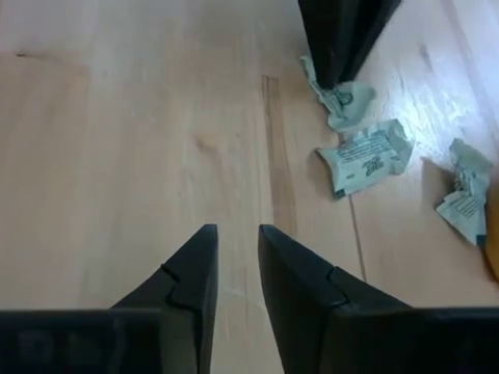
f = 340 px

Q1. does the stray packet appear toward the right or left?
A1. Right.

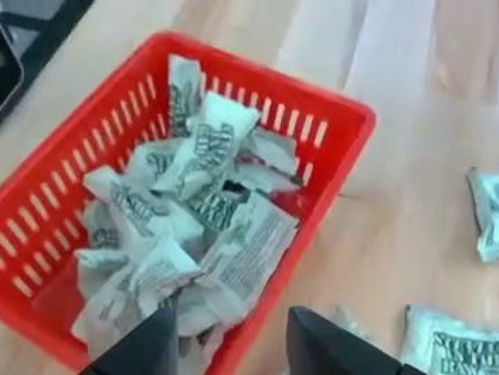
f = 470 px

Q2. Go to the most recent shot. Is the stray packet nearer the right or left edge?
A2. Right.

